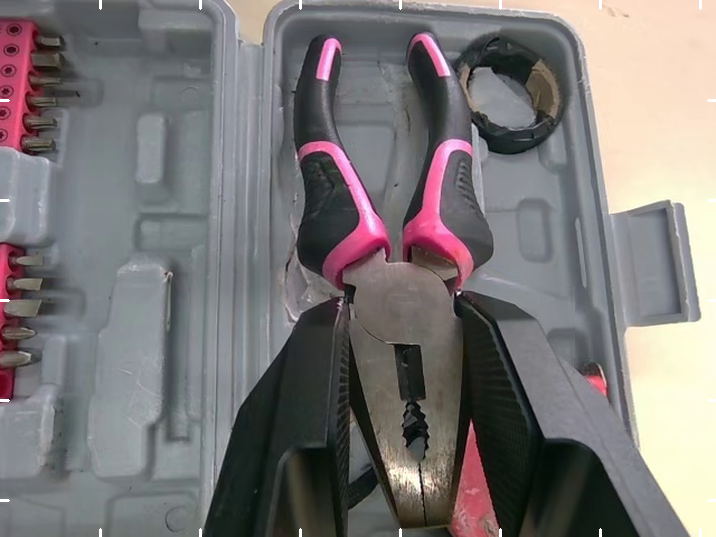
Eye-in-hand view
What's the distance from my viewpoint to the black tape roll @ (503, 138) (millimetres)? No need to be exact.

159 mm

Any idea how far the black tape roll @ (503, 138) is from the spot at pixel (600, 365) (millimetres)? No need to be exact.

85 mm

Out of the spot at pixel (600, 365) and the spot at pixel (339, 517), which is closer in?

the spot at pixel (339, 517)

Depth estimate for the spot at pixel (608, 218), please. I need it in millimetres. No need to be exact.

152 mm

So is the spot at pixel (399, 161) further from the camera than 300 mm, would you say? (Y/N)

N

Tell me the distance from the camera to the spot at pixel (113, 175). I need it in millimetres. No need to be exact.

145 mm

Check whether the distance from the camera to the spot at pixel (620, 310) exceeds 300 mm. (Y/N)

N

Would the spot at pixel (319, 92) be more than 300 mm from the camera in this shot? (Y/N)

N

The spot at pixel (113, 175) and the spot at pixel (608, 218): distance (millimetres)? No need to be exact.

169 mm

